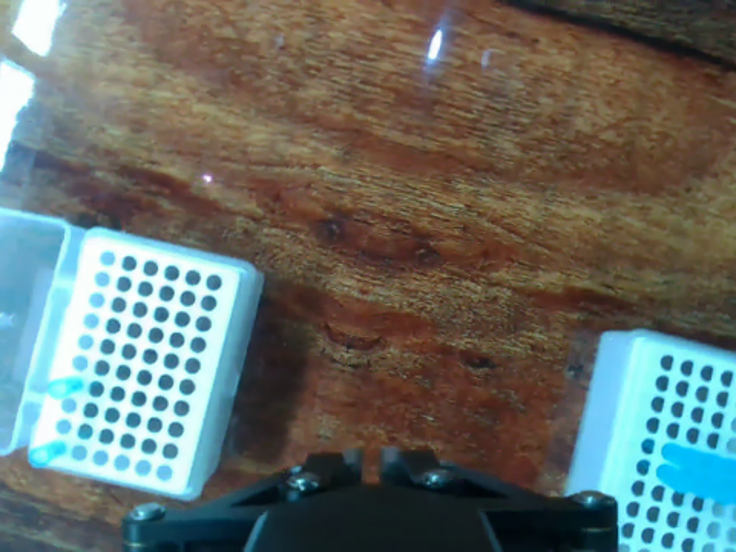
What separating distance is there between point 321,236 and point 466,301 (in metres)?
0.093

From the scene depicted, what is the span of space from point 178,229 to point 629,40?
0.289m

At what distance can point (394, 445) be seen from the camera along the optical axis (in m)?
0.399

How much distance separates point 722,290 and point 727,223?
40 millimetres

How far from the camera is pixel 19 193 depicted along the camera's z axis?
40.3 cm

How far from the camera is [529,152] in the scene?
408mm

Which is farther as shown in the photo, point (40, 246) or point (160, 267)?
point (40, 246)

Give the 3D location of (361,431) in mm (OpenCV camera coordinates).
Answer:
(-4, 89, 399)

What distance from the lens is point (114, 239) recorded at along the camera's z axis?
1.134 feet

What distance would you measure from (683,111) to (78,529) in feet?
1.392

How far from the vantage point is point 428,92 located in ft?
1.340

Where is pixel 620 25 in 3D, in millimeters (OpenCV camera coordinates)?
(151, -150, 412)

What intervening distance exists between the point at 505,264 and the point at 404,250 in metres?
0.060

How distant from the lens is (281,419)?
0.399m

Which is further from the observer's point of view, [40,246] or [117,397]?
[40,246]

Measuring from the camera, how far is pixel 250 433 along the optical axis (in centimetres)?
39.8

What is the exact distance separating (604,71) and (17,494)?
417 millimetres

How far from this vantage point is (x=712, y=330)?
404 mm

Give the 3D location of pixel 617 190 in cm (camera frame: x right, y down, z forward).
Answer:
(14.8, -5.0, 40.7)

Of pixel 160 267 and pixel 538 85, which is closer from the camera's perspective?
pixel 160 267

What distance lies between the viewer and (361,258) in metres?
0.404
